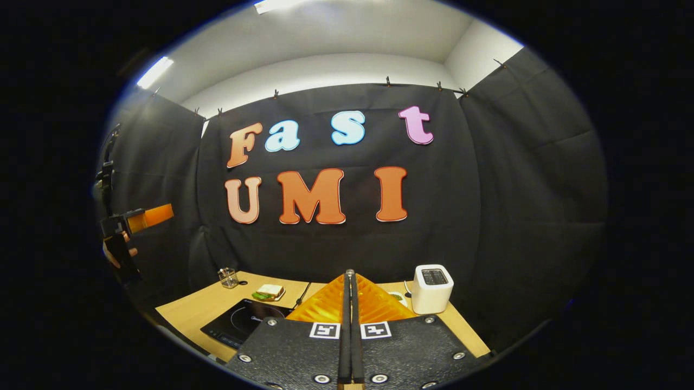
Depth comparison between the white toaster at column 432, row 288 and the small plate at column 281, row 296: which is farther? the small plate
Distance between the small plate at column 281, row 296 and the white toaster at column 432, row 288 please 60.1 centimeters
how far away is the spot at pixel column 272, row 206 from the spot at pixel column 437, row 125 105.8 centimeters
